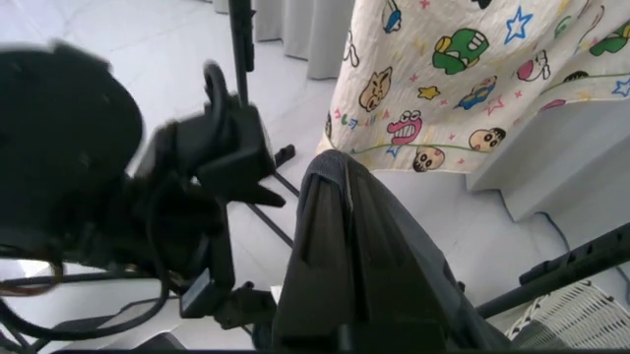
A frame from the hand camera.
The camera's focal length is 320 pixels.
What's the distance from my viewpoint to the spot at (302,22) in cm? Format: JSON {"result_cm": 137.5}
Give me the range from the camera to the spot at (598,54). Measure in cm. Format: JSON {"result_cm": 40.2}
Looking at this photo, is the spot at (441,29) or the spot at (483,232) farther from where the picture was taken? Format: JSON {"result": "spot at (483,232)"}
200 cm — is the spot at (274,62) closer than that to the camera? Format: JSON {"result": true}
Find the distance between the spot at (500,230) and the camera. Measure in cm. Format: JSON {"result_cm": 110.5}
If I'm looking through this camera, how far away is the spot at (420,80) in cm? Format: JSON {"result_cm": 33.1}
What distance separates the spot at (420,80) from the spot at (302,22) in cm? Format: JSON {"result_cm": 120.2}
